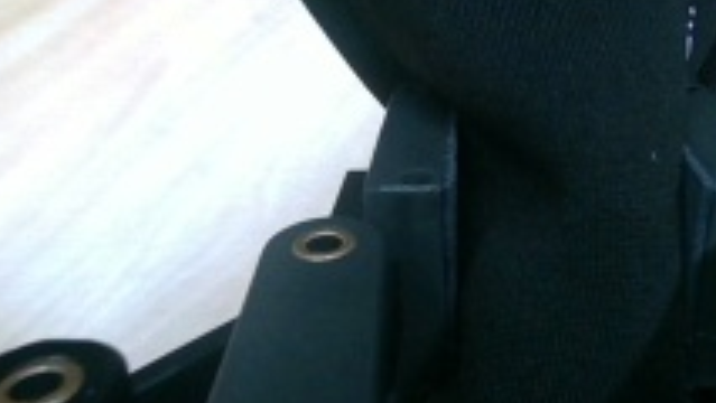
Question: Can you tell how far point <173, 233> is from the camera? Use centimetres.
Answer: 30.2 cm

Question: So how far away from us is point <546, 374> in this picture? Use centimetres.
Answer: 8.7 cm

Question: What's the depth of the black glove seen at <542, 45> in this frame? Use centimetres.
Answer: 8.5 cm

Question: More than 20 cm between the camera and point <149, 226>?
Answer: yes

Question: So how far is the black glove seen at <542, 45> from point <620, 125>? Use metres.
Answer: 0.014 m

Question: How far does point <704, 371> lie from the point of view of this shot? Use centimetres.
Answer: 8.5 cm

